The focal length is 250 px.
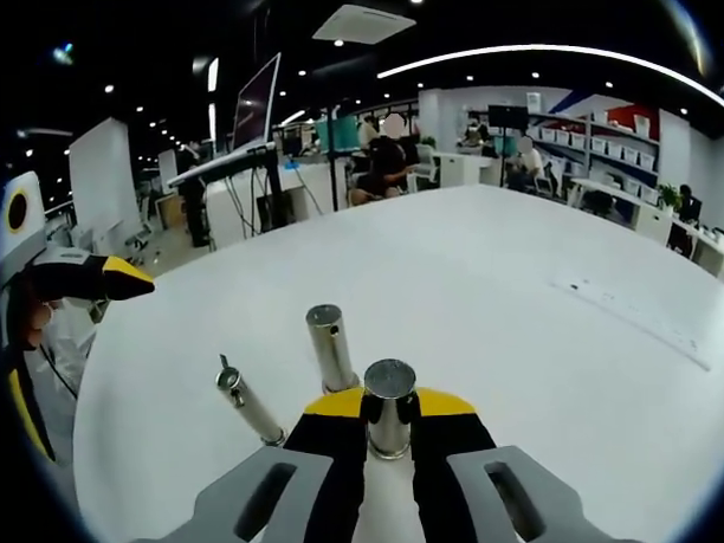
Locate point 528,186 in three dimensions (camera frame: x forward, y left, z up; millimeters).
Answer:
(3231, -2644, 1402)

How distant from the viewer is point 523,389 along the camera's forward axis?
0.440 feet

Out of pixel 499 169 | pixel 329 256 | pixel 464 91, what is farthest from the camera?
pixel 464 91

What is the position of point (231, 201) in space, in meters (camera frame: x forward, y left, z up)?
(1.638, 0.975, 0.520)

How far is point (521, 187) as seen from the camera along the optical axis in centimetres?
329.3

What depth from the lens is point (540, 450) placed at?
9.2 centimetres

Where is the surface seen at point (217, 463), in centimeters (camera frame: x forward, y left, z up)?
(10.2, 9.3, -11.8)

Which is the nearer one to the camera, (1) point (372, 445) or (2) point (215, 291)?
(1) point (372, 445)

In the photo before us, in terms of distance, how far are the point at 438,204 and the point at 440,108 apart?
581.1cm

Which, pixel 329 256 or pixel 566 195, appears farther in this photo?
pixel 566 195

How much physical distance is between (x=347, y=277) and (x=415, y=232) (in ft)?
0.56

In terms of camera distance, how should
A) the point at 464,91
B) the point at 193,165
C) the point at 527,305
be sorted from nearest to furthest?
1. the point at 527,305
2. the point at 193,165
3. the point at 464,91

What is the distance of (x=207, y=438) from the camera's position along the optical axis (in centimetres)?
11.8

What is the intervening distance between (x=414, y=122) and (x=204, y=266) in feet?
19.91

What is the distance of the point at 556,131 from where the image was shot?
10.430 ft

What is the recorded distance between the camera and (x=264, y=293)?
27.5cm

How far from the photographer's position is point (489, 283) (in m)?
0.26

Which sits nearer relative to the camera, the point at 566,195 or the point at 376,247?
the point at 376,247

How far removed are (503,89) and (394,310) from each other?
597.4 centimetres

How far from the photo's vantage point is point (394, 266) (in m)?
0.31

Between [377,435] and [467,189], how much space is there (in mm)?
795

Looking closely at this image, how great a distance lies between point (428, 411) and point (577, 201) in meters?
3.58

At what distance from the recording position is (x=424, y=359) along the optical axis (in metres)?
0.17
